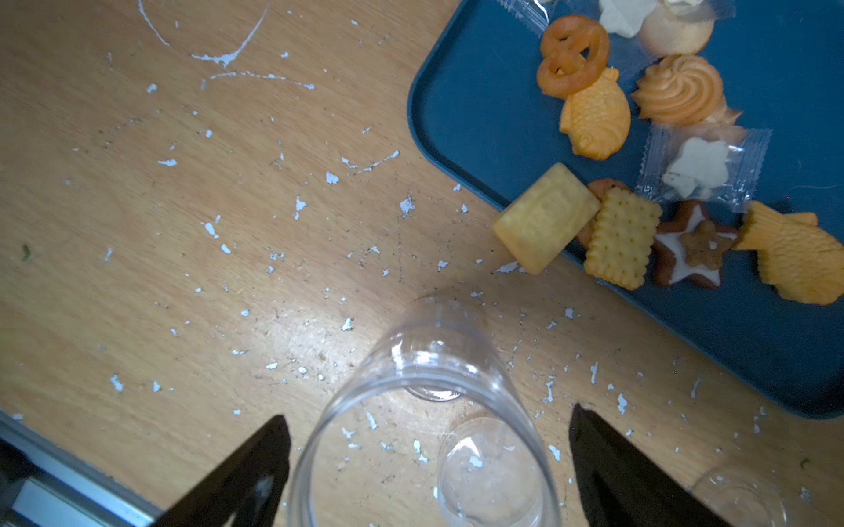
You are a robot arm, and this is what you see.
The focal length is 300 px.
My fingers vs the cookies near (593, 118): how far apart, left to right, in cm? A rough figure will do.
9 centimetres to the right to line up with the cookies near (593, 118).
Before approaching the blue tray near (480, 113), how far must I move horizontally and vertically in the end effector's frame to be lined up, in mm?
To line the gripper up with the blue tray near (480, 113) in its own frame, it should move 30 millimetres to the right and 82 millimetres up.
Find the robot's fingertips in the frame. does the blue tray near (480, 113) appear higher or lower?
The blue tray near (480, 113) is higher in the frame.
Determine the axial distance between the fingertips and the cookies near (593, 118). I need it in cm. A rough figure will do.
Close to 12 centimetres.
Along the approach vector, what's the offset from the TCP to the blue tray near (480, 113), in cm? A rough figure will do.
Looks like 14 centimetres.
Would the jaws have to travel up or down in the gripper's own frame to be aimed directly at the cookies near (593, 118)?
In the end effector's frame, the vertical direction toward the cookies near (593, 118) is up.
